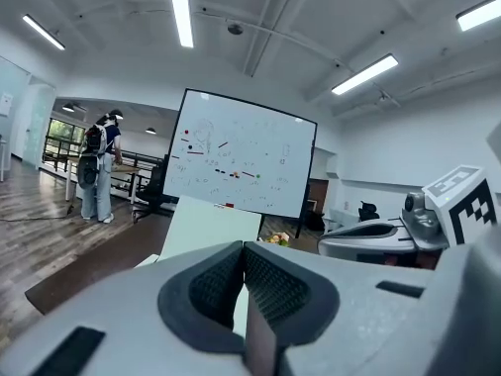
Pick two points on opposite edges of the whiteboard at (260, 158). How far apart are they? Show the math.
Real span ≈ 116.8 cm
Edge pixels: (171, 140), (310, 169)
Span in pixels = √((310 - 171)² + (169 - 140)²) = 142 px
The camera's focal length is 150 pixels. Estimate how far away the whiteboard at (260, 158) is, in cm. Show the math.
Distance = focal length × real span / span in pixels = 150 × 116.8 / 142 = 123.4 cm
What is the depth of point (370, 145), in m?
2.82
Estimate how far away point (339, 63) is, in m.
1.86
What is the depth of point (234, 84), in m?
3.10
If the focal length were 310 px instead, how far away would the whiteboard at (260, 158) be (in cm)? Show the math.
Distance = focal length × real span / span in pixels = 310 × 116.8 / 142 = 255.0 cm
